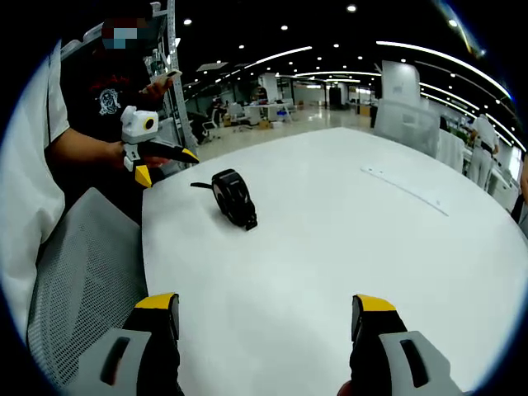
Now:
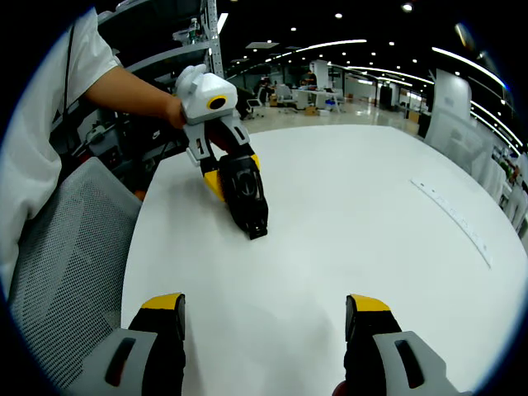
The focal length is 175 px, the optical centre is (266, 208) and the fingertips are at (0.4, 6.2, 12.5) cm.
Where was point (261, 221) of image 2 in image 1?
[251, 216]
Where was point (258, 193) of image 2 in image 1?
[246, 197]
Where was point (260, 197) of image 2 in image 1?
[247, 200]
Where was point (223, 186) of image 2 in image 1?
[219, 197]
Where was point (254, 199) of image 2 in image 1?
[244, 201]
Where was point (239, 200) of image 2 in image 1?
[234, 202]
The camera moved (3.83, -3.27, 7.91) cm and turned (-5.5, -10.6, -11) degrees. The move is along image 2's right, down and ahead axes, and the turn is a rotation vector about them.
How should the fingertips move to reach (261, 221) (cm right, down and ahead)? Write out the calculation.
Match in image 1: (251, 216)
Lens distortion: small
With the camera's turn undone = (251, 216) rotated by (5.5, 10.6, 11) degrees = (284, 199)
Shift in x = 284 − 261 = 23 px
Pixels from centre = 284 − 266 = 18 px
Depth = (focal length × move right − pixels from centre × move ahead) ÷ shift = (175 × 3.83 − 18 × 7.91) ÷ 23 = (670.25 − 142.38) ÷ 23 = 527.87 ÷ 23 = 23.0 cm
Right of the camera = (x − centre x) × depth ÷ focal length = (261 − 266) × 23.0 ÷ 175 = -0.7 cm
Down from the camera = (y − centre y) × depth ÷ focal length = (221 − 208) × 23.0 ÷ 175 = 1.7 cm
Offset = (right, down, depth) − fingertips = (-0.7, 1.7, 23.0) − (0.4, 6.2, 12.5) = (-1.1, -4.5, 10.5) cm
Between the fingers? no
